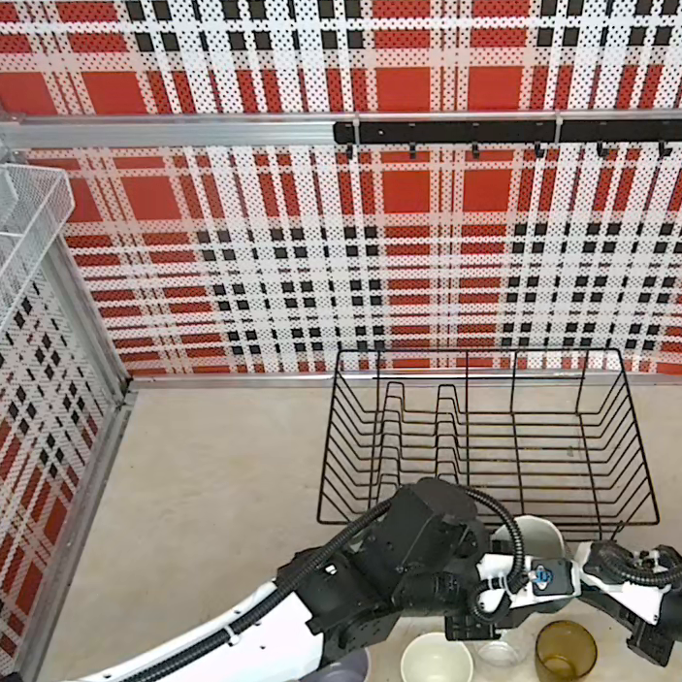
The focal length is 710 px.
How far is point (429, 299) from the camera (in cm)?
117.2
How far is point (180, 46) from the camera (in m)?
0.848
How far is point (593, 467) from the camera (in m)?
1.097
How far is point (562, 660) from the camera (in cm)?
90.6
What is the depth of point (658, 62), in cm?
87.0
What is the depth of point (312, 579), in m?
0.545
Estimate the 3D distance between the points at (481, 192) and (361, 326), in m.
0.322
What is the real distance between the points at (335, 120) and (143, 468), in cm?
60.7
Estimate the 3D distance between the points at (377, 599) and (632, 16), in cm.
73.4
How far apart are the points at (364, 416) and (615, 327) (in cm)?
46.3
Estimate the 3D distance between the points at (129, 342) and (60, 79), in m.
0.447
